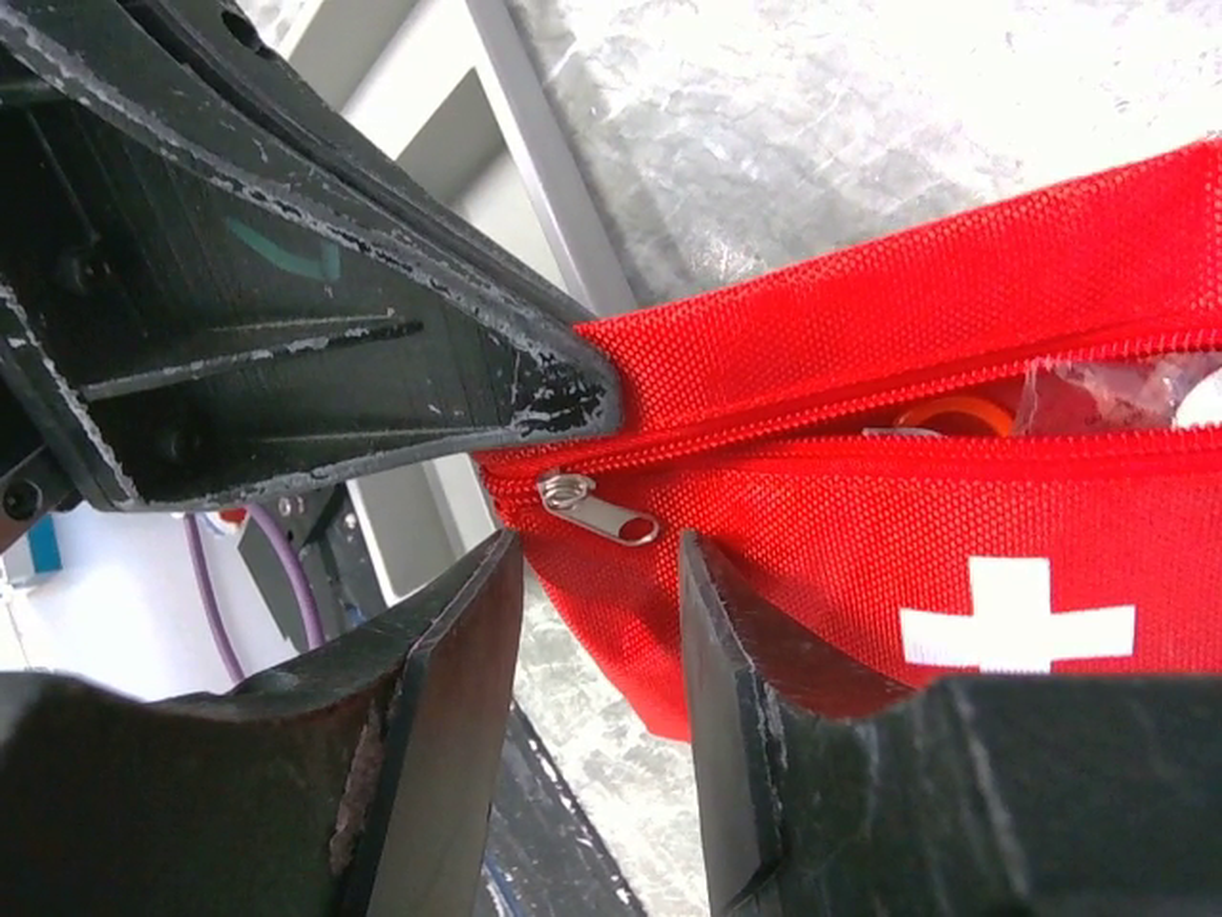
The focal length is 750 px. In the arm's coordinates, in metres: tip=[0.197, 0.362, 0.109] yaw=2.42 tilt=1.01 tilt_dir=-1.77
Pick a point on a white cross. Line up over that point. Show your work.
White cross: at (1012, 635)
Where the gripper would land: (597, 547)
Error right in the picture ≈ 0.069 m
Error up in the picture ≈ -0.011 m
Picture right, in the arm's axes = (cos(yaw), sin(yaw)) = (cos(2.42), sin(2.42)) = (-0.751, 0.661)
Picture up, in the arm's axes = (-sin(yaw), cos(yaw)) = (-0.661, -0.751)
Move = error right × picture right + error up × picture up = 0.069 × (-0.751, 0.661) + (-0.011) × (-0.661, -0.751) = (-0.045, 0.054) m
New position = tip + move = (0.197, 0.362) + (-0.045, 0.054) = (0.152, 0.416) m
Length of the move = √((-0.045)² + 0.054²) = 0.070 m
Lined up already (within 0.02 m)? 0.070 ≥ 0.02, so no
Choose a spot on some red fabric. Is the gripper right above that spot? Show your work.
Red fabric: at (854, 530)
Where the gripper would land: (597, 547)
Error right in the picture ≈ 0.048 m
Error up in the picture ≈ 0.008 m
Picture right, in the arm's axes = (cos(yaw), sin(yaw)) = (cos(2.42), sin(2.42)) = (-0.751, 0.661)
Picture up, in the arm's axes = (-sin(yaw), cos(yaw)) = (-0.661, -0.751)
Move = error right × picture right + error up × picture up = 0.048 × (-0.751, 0.661) + 0.008 × (-0.661, -0.751) = (-0.041, 0.026) m
New position = tip + move = (0.197, 0.362) + (-0.041, 0.026) = (0.156, 0.388) m
Length of the move = √((-0.041)² + 0.026²) = 0.049 m
Lined up (within 0.02 m)? 0.049 ≥ 0.02, so no
